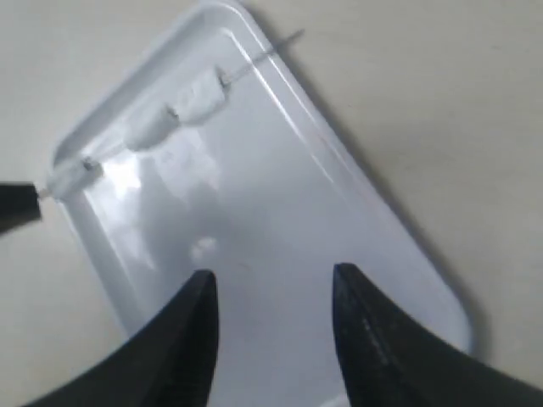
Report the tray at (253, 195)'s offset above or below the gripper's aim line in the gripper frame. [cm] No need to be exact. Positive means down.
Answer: 3
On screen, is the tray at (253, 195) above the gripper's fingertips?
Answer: yes
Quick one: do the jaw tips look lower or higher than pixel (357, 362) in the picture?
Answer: higher
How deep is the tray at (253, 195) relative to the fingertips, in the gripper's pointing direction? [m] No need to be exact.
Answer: 0.15
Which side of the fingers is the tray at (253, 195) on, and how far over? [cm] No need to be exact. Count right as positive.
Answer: -1
